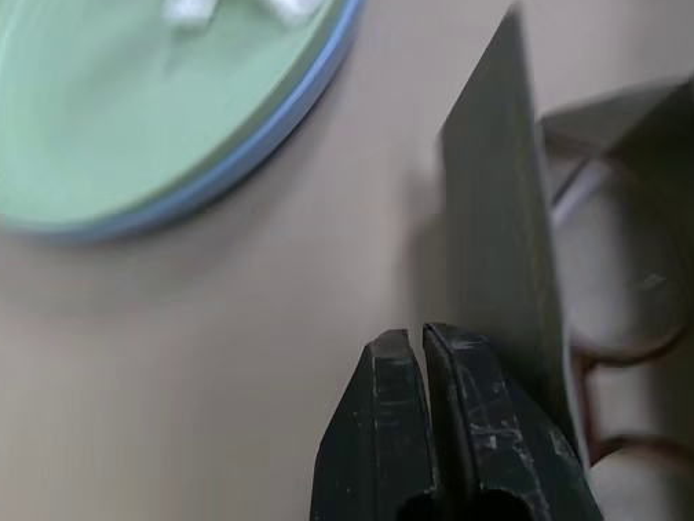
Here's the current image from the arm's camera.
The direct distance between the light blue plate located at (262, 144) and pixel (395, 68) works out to 5 cm.
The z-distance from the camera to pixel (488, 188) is 10 cm.
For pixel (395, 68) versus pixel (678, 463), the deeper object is pixel (395, 68).
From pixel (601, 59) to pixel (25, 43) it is 22 cm.
